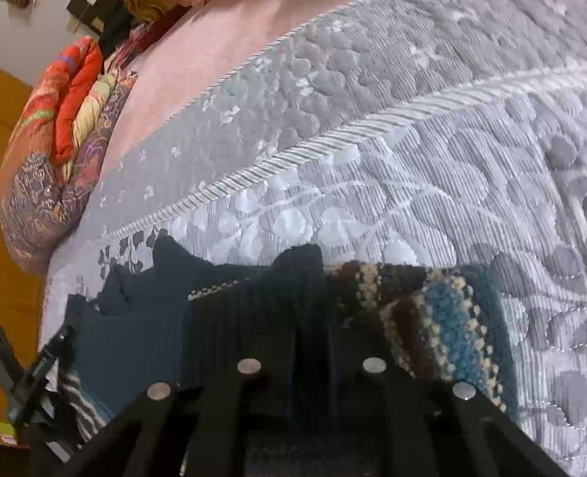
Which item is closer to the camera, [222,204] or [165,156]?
[222,204]

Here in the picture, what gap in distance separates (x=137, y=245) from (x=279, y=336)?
9.76 inches

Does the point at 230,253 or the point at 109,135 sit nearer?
the point at 230,253

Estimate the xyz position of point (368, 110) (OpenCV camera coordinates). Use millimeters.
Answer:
(43, -76, 156)

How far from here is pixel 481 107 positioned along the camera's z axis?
0.380 feet

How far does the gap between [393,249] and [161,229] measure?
21.7 centimetres

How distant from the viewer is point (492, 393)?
0.063 meters

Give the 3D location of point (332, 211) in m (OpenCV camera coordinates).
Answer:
(0.021, -0.014, 0.155)

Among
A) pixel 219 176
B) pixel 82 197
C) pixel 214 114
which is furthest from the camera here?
pixel 82 197

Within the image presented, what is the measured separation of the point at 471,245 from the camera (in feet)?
0.348

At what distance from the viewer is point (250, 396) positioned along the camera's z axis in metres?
0.068

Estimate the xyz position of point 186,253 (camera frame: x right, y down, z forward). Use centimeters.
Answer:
(-7.5, 1.0, 19.5)

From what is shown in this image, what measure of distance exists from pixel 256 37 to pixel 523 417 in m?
0.405

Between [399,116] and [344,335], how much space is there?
12.0cm

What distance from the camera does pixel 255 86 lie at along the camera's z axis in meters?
0.239

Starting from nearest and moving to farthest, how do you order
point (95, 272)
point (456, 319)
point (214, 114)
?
point (456, 319)
point (214, 114)
point (95, 272)

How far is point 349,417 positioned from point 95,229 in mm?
478

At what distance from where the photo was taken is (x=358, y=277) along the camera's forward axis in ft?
0.366

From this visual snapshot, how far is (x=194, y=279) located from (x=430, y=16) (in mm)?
250

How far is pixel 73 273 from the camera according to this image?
43.3 cm

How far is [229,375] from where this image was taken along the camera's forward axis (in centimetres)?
7.4

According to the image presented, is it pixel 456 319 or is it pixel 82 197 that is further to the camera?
pixel 82 197

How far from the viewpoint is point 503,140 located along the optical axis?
0.107 m
